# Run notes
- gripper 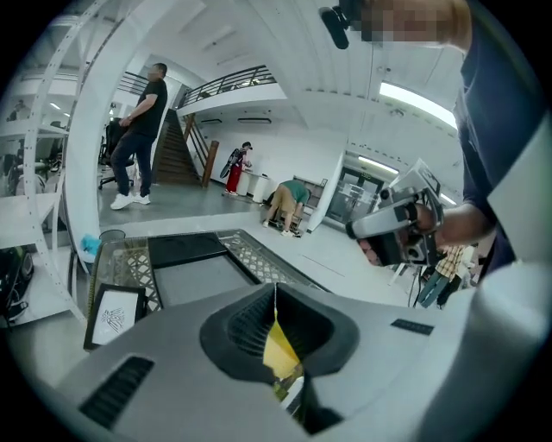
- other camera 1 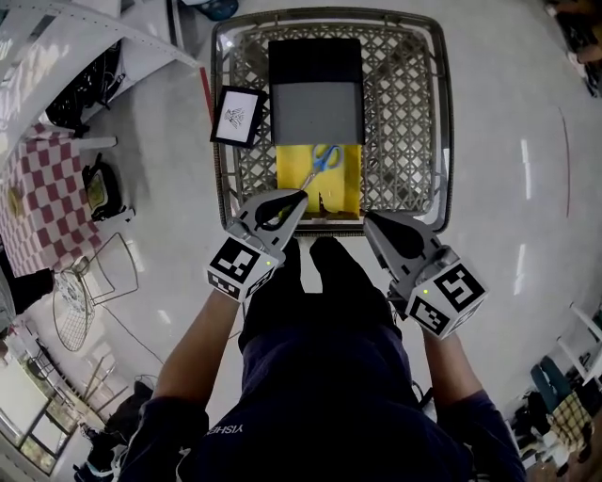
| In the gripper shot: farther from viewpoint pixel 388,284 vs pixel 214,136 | Pixel 214,136. |
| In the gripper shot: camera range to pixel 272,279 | 43 cm. |
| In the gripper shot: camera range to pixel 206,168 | 303 cm. |
